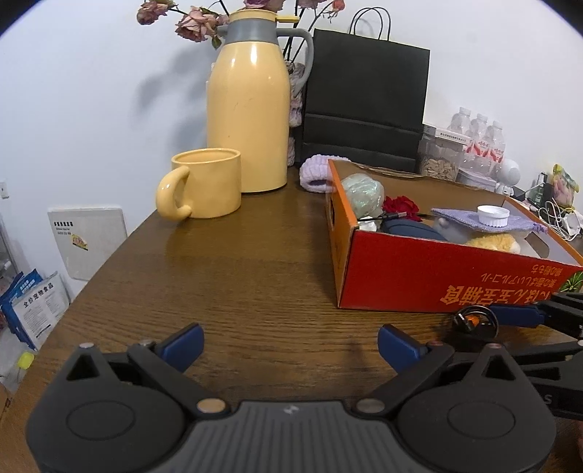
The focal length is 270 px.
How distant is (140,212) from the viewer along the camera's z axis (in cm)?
74.0

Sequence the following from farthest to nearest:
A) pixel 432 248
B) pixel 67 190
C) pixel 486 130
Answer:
pixel 67 190 > pixel 486 130 > pixel 432 248

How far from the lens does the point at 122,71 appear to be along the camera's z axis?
0.50m

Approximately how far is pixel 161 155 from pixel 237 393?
70.5 cm

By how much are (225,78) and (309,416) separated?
41.5cm

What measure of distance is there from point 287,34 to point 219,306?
0.42 metres

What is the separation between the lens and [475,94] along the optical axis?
0.50 metres

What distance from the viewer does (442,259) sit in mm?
174

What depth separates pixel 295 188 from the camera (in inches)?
17.58

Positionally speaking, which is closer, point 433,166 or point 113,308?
point 113,308

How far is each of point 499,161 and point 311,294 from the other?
0.72 metres

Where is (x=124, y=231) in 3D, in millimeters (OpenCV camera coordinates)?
(-555, -103, 768)

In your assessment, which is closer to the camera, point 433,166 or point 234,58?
point 234,58

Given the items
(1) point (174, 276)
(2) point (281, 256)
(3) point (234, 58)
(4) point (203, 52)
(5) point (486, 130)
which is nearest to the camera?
(1) point (174, 276)

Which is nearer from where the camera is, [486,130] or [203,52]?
[203,52]

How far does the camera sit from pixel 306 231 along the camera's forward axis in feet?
1.05

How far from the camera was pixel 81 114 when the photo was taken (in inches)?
21.67

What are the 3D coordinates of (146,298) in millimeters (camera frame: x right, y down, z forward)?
(-126, 31, 208)

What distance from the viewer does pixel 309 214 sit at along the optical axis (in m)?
0.36

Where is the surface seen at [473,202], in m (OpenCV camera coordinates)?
(0.298, -0.099, 0.366)

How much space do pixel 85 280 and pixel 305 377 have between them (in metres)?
1.15

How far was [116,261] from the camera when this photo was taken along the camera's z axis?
24.7cm

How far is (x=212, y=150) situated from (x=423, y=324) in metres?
0.35
